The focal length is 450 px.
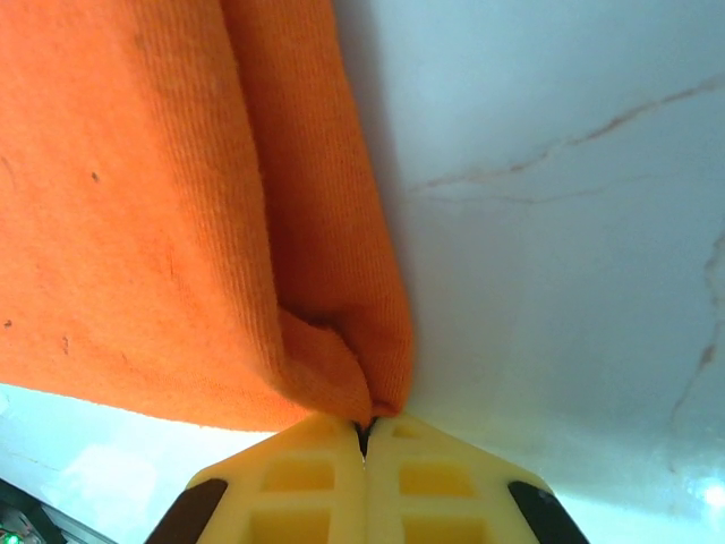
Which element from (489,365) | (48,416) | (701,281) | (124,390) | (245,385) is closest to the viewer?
(701,281)

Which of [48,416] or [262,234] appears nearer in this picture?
[262,234]

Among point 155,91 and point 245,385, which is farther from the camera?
point 245,385

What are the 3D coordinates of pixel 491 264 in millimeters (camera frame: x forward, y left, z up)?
(66, -19, 1)

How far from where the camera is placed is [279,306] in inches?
3.19

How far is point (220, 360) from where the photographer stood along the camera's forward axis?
0.310 feet

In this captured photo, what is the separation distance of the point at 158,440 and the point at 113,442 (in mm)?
36

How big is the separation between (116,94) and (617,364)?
8.5 cm

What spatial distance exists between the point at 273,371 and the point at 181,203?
0.030m

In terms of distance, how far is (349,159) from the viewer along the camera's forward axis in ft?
0.207

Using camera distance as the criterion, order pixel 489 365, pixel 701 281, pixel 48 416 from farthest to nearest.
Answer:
1. pixel 48 416
2. pixel 489 365
3. pixel 701 281

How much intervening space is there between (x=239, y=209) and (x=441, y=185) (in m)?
0.029

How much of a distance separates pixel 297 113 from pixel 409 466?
0.056m

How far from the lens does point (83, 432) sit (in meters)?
0.188

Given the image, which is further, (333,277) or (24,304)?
(24,304)

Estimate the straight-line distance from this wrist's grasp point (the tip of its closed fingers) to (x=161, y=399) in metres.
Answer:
0.062

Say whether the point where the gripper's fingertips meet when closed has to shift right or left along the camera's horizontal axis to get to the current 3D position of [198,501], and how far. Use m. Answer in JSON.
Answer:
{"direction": "left", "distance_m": 0.023}

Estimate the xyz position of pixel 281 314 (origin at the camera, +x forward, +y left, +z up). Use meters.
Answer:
(0.076, 0.013, -0.007)

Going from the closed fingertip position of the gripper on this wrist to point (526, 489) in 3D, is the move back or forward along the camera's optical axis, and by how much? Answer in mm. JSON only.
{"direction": "back", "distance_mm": 33}

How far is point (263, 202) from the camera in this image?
66mm

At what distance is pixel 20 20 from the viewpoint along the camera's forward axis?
0.072 m

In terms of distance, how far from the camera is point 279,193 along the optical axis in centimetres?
6.8

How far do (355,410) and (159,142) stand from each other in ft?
0.176

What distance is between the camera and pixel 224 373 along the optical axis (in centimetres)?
9.8

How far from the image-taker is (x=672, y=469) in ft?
0.232

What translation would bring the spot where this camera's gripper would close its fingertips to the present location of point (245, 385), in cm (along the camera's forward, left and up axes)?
(0.3, 2.6, 0.9)

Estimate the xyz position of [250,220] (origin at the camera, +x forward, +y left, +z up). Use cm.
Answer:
(6.5, 1.6, 0.8)
